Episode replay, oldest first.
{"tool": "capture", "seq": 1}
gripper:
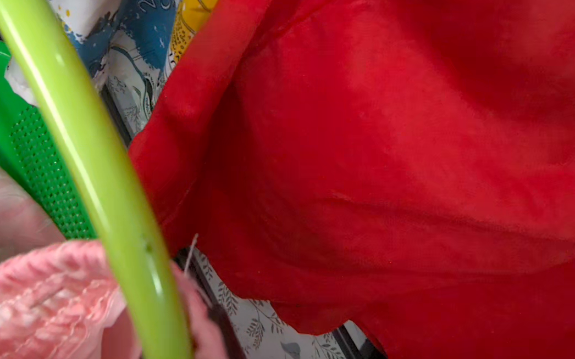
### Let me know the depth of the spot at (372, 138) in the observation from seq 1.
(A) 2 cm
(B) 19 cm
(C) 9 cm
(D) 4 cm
B

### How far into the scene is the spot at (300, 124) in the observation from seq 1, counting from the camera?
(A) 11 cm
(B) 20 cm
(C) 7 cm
B

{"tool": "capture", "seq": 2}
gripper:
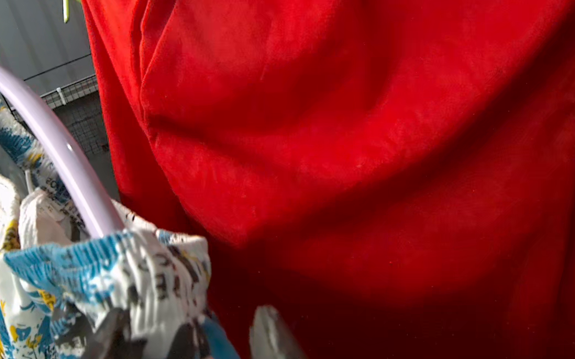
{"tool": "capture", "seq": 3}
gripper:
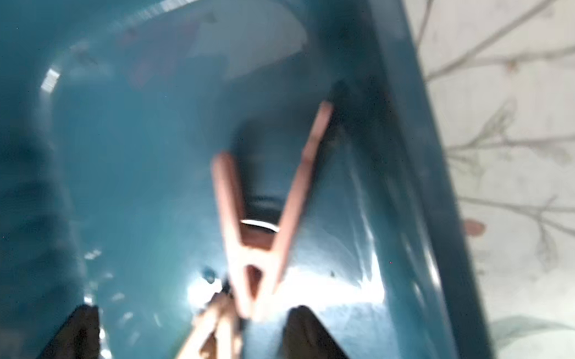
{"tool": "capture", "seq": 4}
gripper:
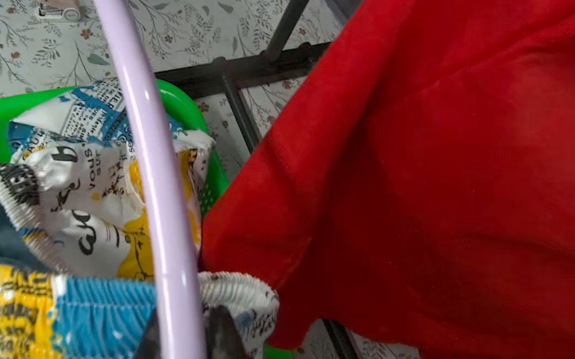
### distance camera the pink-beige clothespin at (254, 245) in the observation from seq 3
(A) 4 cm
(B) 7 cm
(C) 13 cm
C

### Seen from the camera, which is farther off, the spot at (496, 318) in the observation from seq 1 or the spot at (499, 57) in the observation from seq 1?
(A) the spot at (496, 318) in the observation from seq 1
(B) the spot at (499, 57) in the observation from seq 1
A

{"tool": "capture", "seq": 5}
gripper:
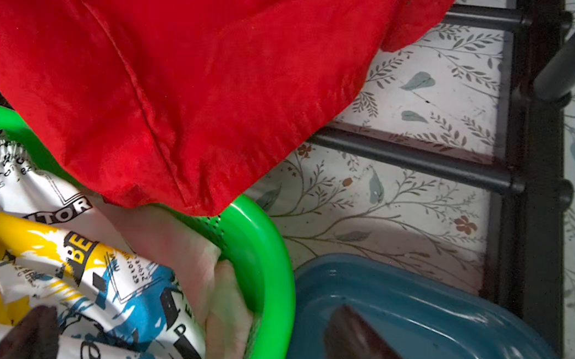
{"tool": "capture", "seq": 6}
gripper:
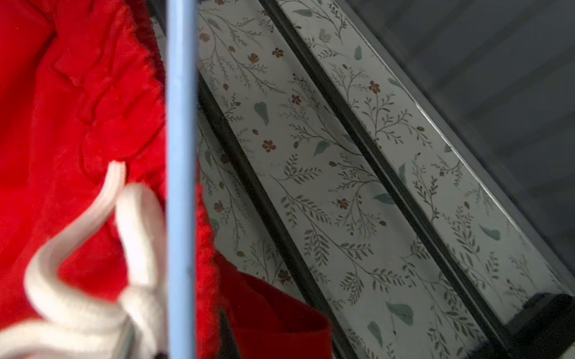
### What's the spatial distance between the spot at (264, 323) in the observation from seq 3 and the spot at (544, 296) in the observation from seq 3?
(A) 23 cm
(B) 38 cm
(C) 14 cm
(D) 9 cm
D

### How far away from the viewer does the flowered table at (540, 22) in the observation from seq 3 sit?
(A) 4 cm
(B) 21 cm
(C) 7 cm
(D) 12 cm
D

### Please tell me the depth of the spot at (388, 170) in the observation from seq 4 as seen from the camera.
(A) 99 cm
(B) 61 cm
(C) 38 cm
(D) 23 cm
D

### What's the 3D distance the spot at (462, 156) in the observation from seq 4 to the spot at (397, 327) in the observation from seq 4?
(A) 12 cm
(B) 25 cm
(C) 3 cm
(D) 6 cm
B

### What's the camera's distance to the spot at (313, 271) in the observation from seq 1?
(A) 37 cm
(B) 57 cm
A

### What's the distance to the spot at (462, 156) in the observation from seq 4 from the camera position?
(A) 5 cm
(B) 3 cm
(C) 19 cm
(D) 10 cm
C

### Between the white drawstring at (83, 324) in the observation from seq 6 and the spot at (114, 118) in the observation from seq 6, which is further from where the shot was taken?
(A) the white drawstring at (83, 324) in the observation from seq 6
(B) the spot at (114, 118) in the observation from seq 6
B

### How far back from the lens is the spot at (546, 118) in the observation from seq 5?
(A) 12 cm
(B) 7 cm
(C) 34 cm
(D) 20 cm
C

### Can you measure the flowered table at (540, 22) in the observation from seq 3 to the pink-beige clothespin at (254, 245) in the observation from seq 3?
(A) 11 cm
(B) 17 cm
A

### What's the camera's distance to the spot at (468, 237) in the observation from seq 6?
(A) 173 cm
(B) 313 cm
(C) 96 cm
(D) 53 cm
D

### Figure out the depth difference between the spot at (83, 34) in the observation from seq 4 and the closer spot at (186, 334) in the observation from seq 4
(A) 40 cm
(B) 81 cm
A

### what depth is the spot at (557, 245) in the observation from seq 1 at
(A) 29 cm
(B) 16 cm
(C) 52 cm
A

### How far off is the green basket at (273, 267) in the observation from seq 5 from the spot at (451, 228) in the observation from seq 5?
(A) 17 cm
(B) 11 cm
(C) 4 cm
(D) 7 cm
A

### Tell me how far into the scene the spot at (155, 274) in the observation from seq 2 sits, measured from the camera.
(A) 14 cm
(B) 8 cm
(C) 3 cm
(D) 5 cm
B

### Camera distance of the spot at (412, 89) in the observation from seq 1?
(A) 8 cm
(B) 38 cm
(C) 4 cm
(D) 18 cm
D

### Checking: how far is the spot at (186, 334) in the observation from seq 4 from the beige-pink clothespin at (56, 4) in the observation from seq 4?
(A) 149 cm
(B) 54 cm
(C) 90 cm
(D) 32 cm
B

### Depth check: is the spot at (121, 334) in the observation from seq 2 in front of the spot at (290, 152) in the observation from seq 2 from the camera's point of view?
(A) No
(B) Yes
B

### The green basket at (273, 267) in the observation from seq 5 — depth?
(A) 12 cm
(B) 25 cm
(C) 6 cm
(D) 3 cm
B

